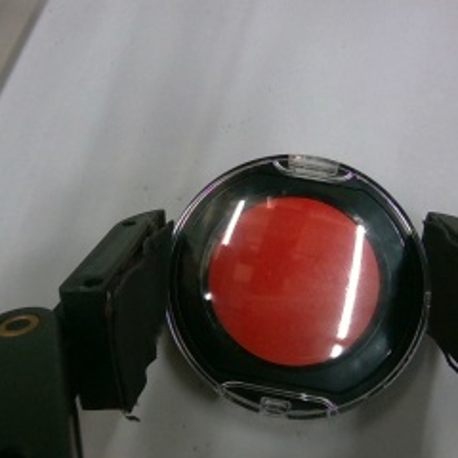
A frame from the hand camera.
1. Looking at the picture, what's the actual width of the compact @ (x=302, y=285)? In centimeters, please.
5.3 centimeters
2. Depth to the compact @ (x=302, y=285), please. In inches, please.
3.4 inches
